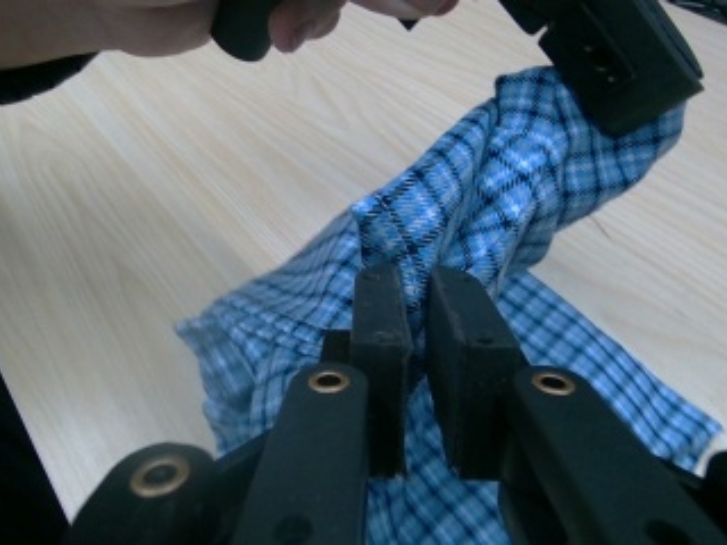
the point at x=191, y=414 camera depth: 8.5 inches.
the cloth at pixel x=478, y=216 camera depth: 5.3 inches.
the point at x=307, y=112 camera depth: 13.7 inches.
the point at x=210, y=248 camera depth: 10.7 inches.
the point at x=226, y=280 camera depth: 10.2 inches.
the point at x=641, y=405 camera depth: 8.5 inches.
